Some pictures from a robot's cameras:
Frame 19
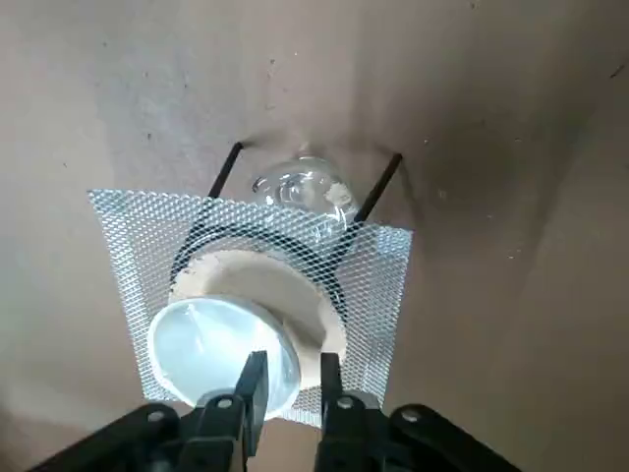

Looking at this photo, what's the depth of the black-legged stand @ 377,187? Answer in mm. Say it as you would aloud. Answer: Two hundred twelve millimetres
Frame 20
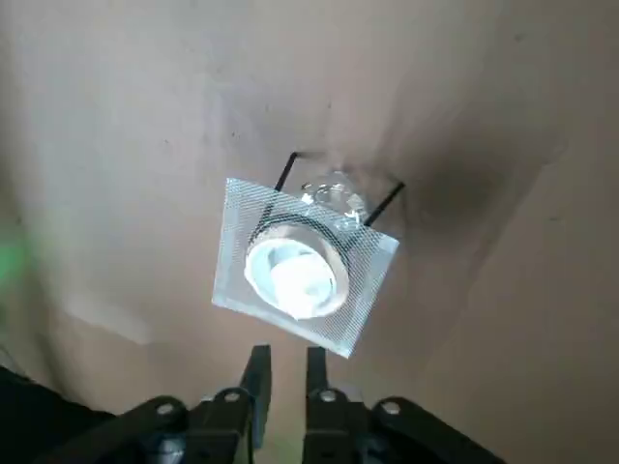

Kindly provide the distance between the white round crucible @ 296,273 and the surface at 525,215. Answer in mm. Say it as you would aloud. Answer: Two hundred twenty-one millimetres
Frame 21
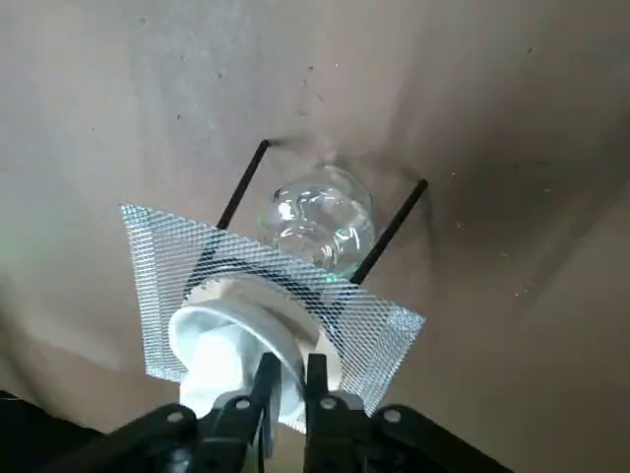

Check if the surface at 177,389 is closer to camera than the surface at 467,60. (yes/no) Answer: No
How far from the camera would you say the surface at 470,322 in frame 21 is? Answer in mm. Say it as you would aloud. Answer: Three hundred two millimetres
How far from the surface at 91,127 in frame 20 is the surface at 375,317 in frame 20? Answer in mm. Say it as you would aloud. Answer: Four hundred fifteen millimetres
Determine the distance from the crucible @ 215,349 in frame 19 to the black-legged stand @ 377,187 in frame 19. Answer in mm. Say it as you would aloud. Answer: One hundred nineteen millimetres
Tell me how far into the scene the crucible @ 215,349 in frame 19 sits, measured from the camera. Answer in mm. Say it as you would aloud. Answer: One hundred sixty-four millimetres
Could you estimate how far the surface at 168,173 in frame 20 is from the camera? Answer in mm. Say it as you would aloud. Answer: Four hundred forty-six millimetres
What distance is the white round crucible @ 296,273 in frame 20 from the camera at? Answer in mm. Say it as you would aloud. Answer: Two hundred eighty-two millimetres
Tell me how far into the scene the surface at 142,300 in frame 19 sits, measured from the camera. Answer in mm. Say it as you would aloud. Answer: One hundred seventy-five millimetres
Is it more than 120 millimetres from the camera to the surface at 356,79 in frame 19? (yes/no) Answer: Yes
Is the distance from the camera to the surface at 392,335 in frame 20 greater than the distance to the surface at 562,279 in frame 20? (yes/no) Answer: Yes
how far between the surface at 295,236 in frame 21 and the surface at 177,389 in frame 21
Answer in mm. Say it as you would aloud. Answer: Four hundred fourteen millimetres
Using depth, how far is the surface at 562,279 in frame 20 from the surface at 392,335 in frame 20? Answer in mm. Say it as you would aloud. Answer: One hundred ninety-four millimetres
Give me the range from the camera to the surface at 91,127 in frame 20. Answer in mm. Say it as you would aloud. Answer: Four hundred forty-nine millimetres
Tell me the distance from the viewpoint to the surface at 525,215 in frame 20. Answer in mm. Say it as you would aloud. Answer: Three hundred forty-one millimetres
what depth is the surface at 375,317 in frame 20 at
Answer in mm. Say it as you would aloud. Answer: Four hundred fifty-six millimetres
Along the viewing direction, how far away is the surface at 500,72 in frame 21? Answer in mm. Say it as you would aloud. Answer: One hundred ninety-nine millimetres
